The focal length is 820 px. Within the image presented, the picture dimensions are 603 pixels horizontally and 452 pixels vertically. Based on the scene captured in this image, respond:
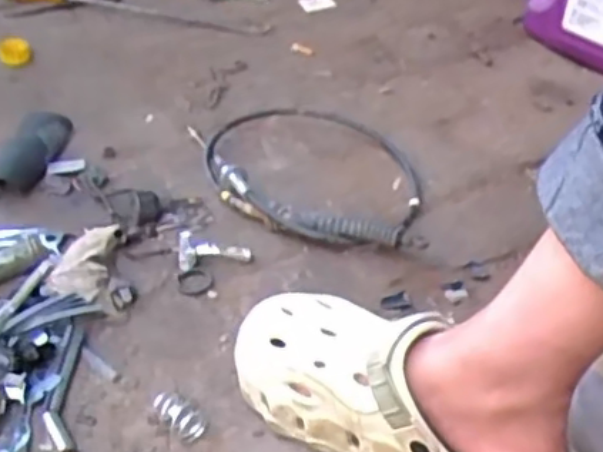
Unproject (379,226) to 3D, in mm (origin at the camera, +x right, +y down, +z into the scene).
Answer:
(70, 0, 725)

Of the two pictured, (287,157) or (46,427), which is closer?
(46,427)

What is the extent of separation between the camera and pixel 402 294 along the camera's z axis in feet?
2.267

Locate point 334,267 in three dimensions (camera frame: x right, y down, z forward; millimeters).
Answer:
(28, 36, 703)

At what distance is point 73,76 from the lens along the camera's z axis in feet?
2.956

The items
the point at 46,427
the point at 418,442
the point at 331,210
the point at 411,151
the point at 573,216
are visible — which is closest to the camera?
the point at 573,216

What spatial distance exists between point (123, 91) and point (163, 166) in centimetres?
12.7

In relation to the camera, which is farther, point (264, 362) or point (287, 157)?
point (287, 157)

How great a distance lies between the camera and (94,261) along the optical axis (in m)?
0.671

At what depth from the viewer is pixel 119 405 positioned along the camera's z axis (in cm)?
59.0

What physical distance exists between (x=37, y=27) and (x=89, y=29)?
0.188 feet

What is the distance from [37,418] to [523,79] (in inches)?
27.47

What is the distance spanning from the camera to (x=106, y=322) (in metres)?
0.645

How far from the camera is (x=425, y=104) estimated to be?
92.4cm

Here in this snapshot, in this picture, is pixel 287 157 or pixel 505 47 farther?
pixel 505 47

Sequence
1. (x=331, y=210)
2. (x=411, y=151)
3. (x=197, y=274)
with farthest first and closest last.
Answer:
(x=411, y=151) → (x=331, y=210) → (x=197, y=274)

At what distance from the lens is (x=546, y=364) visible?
1.549 ft

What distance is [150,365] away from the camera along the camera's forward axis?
61.9cm

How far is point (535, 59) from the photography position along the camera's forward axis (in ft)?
3.427

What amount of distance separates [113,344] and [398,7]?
68.5 cm

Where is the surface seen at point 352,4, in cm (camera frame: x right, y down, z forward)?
(7.0, -30.2, 111.4)

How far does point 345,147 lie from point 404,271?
0.623ft

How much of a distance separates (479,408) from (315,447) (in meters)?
0.127
